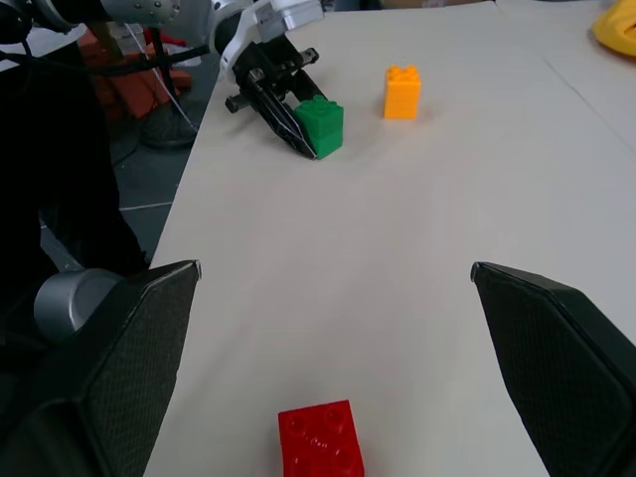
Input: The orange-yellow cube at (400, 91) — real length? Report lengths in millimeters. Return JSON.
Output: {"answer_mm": 46}
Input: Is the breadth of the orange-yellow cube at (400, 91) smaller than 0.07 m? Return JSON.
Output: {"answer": true}
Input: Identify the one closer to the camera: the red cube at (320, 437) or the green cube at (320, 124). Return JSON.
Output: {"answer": "red cube"}
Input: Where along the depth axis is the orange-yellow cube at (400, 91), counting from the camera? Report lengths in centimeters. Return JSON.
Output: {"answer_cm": 35.8}
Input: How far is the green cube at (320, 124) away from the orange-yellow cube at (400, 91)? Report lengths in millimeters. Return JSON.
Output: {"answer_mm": 94}
